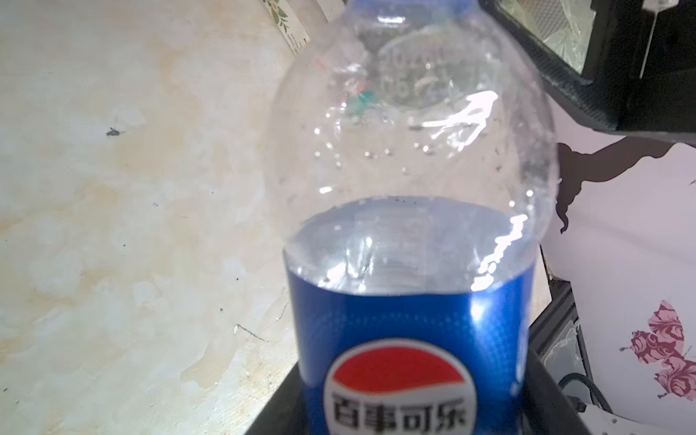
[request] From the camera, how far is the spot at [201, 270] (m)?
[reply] 0.335 m.
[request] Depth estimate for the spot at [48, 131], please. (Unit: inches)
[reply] 11.3 in.
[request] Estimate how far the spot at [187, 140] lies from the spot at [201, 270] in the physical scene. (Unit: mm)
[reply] 106 mm.
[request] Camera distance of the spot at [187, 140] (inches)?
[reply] 13.0 in.
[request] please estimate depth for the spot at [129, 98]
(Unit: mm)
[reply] 310 mm.
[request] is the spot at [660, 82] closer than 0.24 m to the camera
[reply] Yep.
